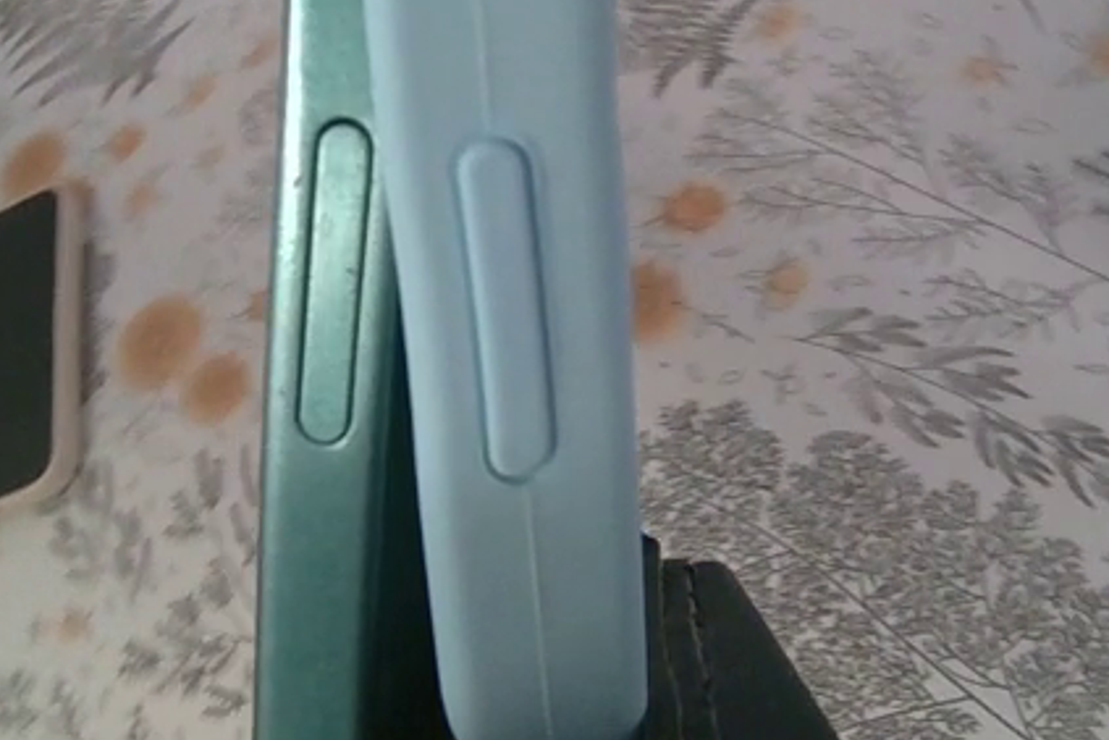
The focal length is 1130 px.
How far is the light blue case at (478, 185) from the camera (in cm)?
5.3
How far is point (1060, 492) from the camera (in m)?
0.311
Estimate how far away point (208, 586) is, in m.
0.398
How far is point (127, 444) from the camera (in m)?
0.442
